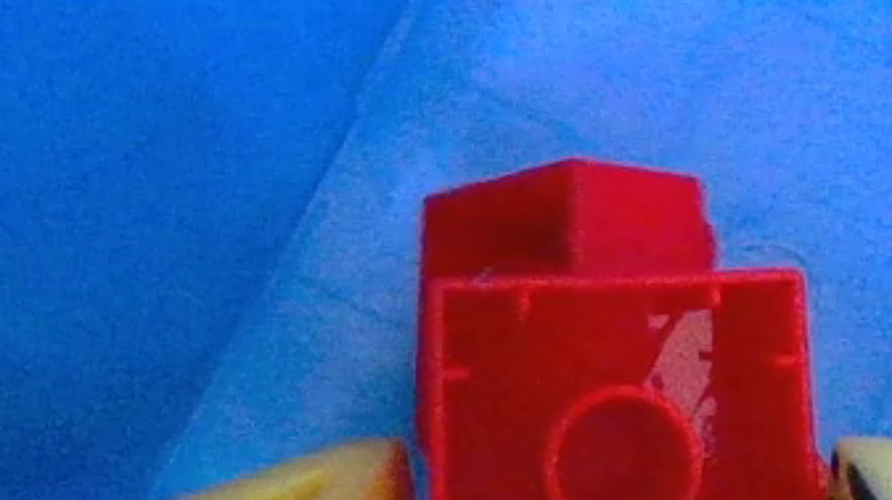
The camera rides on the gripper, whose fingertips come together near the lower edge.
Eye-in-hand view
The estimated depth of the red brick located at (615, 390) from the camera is 8.3cm.
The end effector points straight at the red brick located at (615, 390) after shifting 0.1cm to the left and 1.5cm up.
